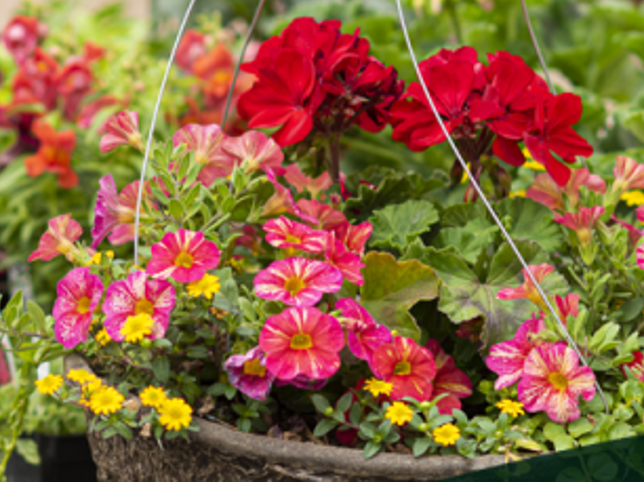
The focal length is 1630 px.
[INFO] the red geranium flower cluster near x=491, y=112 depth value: 63.2 centimeters.
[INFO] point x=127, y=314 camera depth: 62.1 centimeters.
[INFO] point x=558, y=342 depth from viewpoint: 62.6 centimeters.
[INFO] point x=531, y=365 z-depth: 61.8 centimeters.
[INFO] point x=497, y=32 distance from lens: 101.5 centimeters.
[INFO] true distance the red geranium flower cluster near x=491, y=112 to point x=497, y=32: 39.7 centimeters.
